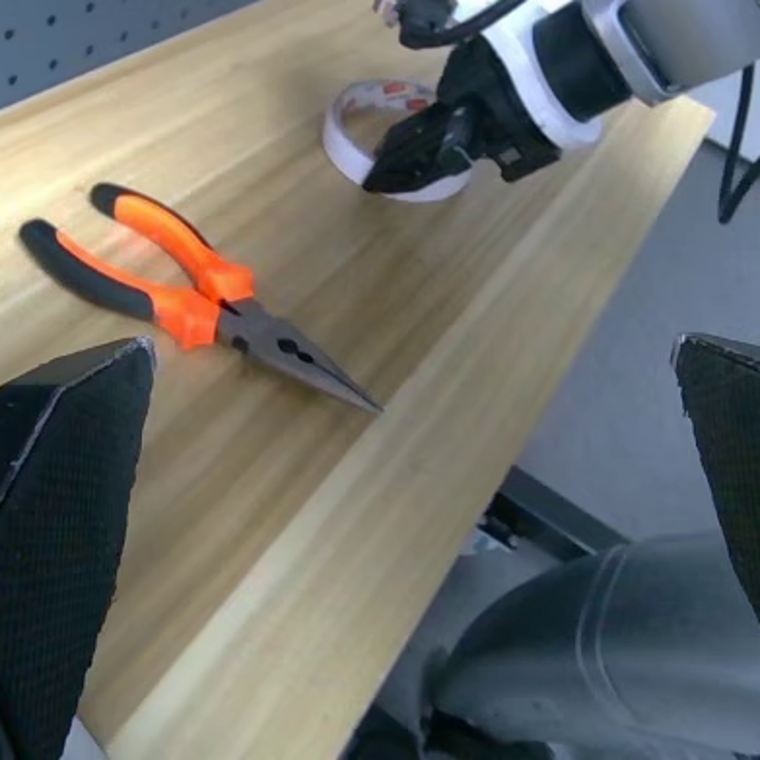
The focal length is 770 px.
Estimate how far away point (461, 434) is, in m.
0.32
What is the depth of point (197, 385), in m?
0.30
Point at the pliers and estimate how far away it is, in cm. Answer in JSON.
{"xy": [222, 311], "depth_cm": 30.8}
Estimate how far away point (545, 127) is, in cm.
32.2
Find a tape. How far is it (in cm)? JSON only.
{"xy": [378, 94], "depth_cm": 45.5}
